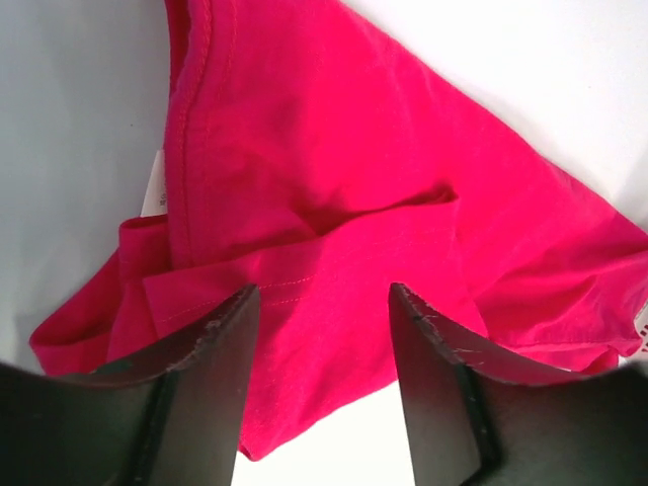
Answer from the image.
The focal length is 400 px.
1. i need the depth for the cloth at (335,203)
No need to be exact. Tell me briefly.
0.17 m or so.
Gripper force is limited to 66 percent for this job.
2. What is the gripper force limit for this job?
66 percent
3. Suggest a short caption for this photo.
Crumpled garment below a gripper
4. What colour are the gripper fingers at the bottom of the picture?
Black or dark grey
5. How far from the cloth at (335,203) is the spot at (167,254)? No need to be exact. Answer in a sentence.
It's about 0.07 m.
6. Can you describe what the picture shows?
Two dark gripper fingers reach in from the bottom edge over a rumpled, stitched piece of pinkish-red fabric lying on a pale surface.
